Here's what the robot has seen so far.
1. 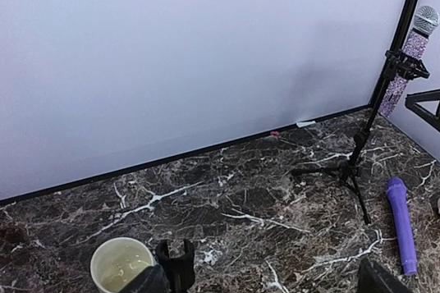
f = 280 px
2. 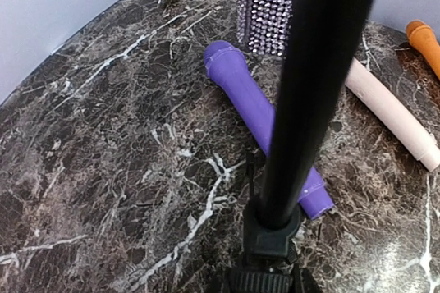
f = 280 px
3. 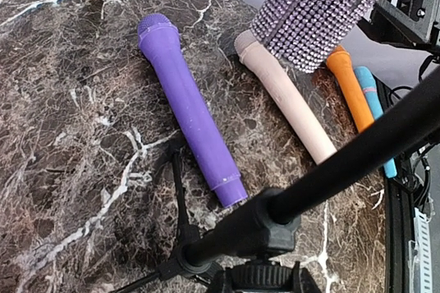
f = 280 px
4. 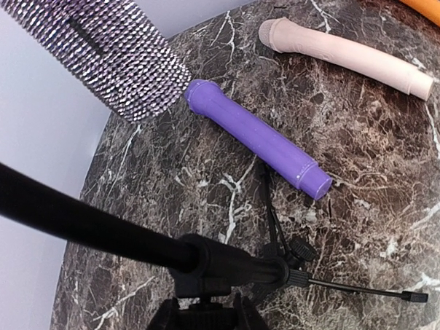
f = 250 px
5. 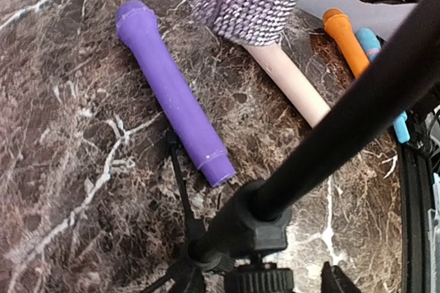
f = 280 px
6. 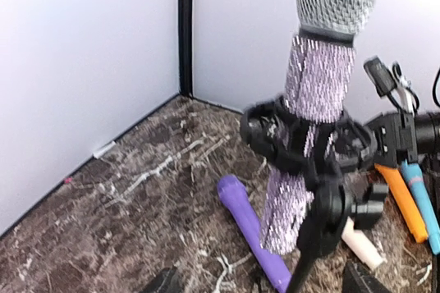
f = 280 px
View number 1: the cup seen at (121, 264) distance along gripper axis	171 mm
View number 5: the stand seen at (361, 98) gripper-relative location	right: 15 mm, up: 74 mm, back: 20 mm
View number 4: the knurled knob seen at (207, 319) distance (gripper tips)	18 mm
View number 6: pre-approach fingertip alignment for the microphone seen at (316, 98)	right: 33 mm, up: 38 mm
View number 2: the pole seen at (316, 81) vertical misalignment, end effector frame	up: 78 mm
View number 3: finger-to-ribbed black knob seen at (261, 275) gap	11 mm
